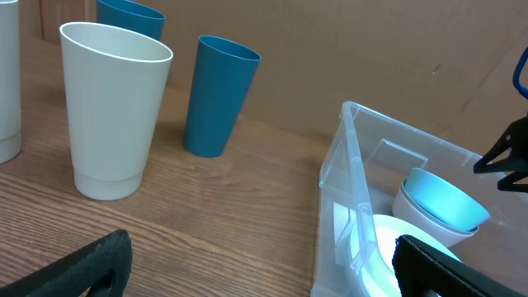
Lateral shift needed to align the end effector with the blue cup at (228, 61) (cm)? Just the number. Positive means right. -4.7
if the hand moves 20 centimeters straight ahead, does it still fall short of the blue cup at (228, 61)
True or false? True.
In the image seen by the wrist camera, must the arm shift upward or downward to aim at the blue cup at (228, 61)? up
